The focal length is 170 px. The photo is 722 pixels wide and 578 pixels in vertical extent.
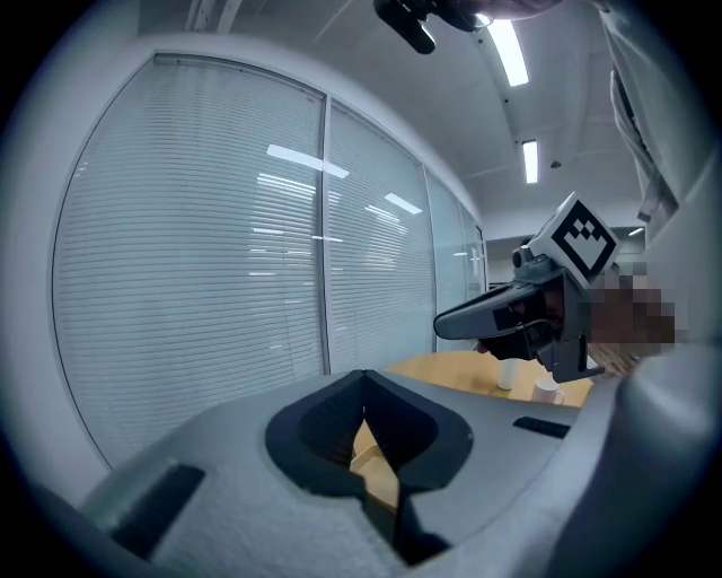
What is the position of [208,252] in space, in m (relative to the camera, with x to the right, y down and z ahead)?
(-0.498, -0.121, 0.438)

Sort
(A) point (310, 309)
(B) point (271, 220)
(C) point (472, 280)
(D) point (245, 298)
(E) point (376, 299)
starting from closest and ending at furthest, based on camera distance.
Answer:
(D) point (245, 298), (B) point (271, 220), (A) point (310, 309), (E) point (376, 299), (C) point (472, 280)

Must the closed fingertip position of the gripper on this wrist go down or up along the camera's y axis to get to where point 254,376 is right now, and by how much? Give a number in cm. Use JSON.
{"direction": "down", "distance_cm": 27.0}

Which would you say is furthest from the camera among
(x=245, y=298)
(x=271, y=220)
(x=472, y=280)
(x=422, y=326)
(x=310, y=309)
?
(x=472, y=280)

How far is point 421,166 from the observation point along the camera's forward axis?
4.463ft

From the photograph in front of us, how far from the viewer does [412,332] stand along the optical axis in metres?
1.185

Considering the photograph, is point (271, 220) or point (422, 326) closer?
point (271, 220)

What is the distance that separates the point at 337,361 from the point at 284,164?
93.2 cm

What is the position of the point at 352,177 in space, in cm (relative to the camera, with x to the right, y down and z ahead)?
(-4.7, -61.4, 83.7)

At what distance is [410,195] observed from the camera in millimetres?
1204

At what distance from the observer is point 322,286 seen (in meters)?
0.728

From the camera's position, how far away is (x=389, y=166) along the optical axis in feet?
3.466

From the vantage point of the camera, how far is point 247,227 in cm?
52.7

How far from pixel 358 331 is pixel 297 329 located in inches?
12.49

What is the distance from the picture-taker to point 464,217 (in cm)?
219.0

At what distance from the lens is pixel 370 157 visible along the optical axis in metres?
0.935

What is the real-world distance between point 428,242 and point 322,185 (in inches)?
39.09

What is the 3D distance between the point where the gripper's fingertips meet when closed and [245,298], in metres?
0.585

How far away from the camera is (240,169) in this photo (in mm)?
487

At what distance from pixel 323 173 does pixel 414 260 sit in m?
0.831

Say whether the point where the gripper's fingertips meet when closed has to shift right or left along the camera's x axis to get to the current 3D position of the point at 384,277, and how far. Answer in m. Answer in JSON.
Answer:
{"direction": "right", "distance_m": 0.127}

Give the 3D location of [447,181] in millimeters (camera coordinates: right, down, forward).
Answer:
(1104, -1388, 1830)

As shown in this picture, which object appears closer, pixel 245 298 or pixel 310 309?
pixel 245 298

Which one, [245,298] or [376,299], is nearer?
[245,298]

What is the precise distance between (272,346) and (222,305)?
0.233 m

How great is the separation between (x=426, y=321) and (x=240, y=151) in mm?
1549

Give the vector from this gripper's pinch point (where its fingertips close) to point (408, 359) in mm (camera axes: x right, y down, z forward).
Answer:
(272, 358, 825)
